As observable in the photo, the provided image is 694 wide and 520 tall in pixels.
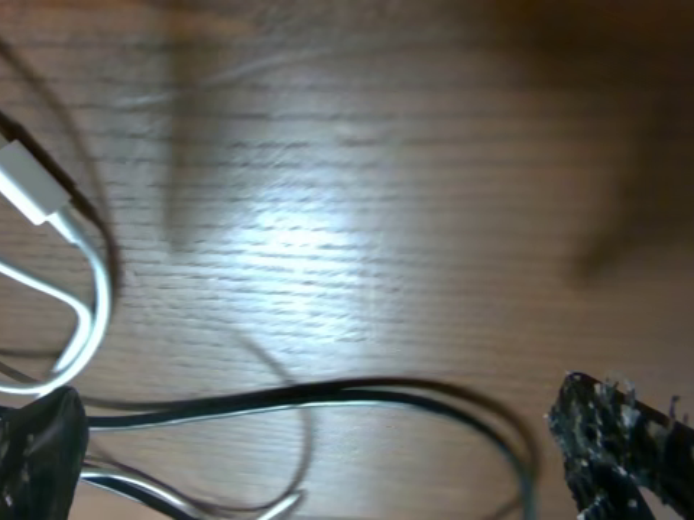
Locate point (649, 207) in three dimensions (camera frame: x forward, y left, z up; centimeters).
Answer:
(10.5, -6.4, 1.1)

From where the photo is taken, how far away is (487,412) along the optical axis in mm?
147

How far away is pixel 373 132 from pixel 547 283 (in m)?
0.057

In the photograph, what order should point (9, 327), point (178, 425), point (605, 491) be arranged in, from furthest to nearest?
1. point (178, 425)
2. point (9, 327)
3. point (605, 491)

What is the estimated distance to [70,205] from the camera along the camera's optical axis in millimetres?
109

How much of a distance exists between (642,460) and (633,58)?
68mm

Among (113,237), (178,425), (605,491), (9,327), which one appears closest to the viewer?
(605,491)

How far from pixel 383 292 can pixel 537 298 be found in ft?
0.123

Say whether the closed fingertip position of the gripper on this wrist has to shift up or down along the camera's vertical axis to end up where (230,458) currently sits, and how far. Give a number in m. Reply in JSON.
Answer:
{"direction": "down", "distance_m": 0.039}

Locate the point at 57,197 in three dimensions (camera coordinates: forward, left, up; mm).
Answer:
(104, 68, 15)

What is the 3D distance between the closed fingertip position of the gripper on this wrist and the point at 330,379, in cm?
4.7

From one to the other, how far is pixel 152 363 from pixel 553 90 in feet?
0.421

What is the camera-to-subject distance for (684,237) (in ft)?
0.356

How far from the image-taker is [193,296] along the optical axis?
0.409 ft

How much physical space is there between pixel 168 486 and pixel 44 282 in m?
0.106

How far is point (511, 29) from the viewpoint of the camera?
0.279 ft

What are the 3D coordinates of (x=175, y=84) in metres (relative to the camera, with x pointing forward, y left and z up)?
(0.092, 0.035, 0.036)

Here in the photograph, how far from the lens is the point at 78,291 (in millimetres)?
125

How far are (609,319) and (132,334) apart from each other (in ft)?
0.427

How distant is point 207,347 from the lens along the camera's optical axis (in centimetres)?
13.6

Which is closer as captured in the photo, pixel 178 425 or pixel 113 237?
pixel 113 237

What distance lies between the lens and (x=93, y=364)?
0.144m

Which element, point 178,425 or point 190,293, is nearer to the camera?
point 190,293

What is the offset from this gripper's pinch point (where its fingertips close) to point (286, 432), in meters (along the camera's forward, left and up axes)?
(0.064, 0.012, -0.024)

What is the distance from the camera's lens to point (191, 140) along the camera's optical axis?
9.9 cm

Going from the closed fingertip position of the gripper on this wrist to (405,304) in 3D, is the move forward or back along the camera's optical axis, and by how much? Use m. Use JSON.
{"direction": "forward", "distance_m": 0.028}
